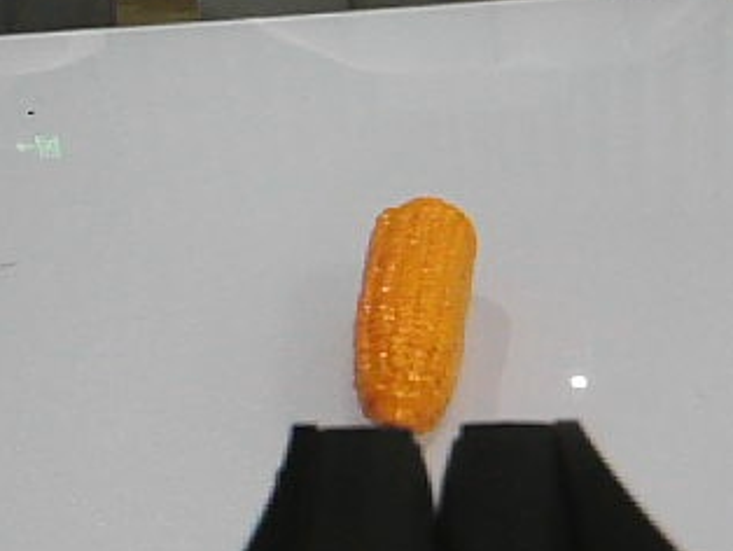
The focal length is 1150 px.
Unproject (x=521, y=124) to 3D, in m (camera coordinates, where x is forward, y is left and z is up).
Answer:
(0.668, -0.091, 0.088)

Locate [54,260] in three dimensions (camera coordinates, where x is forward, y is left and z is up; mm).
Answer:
(579, 154, 8)

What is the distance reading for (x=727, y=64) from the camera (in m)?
0.72

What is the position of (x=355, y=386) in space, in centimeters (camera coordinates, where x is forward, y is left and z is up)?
(41.7, 0.4, -4.0)

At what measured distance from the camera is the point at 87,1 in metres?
1.09

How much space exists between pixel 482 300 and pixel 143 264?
0.17 m

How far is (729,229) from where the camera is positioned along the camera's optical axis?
534mm

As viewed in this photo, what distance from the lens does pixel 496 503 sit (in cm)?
10.6

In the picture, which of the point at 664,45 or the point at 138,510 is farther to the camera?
the point at 664,45

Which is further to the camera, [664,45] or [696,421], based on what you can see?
[664,45]

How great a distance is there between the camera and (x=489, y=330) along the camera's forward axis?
1.580 ft

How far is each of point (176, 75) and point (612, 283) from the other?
41.1 centimetres

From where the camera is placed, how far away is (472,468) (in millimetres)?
112

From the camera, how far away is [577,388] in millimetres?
440

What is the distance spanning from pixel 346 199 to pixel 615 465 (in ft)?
0.82

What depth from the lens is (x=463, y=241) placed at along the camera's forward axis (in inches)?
18.74

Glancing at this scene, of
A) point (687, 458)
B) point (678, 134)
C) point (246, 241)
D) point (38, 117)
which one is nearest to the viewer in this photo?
point (687, 458)

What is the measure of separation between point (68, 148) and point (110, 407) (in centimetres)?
28.7

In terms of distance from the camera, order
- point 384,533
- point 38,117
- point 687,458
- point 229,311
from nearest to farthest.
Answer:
point 384,533 < point 687,458 < point 229,311 < point 38,117

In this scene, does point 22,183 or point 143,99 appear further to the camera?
point 143,99

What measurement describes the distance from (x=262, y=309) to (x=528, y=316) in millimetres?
118

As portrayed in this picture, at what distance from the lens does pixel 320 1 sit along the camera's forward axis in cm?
101.7

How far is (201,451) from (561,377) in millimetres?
140
